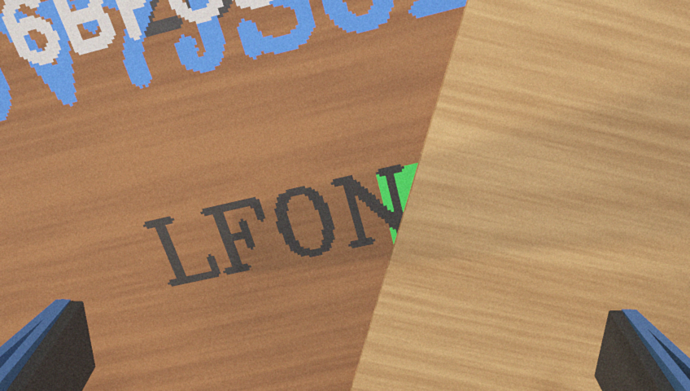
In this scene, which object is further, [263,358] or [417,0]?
[263,358]

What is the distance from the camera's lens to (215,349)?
0.145 metres

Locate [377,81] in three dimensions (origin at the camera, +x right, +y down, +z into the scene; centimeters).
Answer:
(0.6, -2.1, 11.8)

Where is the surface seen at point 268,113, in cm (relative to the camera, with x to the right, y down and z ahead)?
(-1.5, -1.6, 12.1)

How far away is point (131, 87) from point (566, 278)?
0.316 ft

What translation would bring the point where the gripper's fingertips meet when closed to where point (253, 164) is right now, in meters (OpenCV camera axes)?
(-0.018, -0.032, 0.013)

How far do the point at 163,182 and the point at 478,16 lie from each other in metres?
0.069

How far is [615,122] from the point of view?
0.119 metres

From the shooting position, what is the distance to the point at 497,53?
114mm

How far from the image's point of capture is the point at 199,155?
125 mm

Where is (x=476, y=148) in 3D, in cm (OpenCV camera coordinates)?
(2.5, -0.9, 12.2)

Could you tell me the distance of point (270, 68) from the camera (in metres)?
0.118

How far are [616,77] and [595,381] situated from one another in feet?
0.231

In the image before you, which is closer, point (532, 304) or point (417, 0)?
point (417, 0)

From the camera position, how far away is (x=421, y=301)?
0.136 m

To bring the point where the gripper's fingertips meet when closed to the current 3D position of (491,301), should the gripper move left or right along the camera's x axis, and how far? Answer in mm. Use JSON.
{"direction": "right", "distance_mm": 32}

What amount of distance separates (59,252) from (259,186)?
47 mm

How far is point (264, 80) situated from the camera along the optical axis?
0.119 meters

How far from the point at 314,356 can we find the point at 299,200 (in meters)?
0.039

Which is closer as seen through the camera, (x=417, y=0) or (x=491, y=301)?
(x=417, y=0)

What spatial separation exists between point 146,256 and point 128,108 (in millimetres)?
33

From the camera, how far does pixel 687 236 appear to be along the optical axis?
0.421 ft

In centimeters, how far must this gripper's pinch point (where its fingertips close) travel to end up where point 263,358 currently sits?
3.9

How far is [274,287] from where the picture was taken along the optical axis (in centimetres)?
13.8
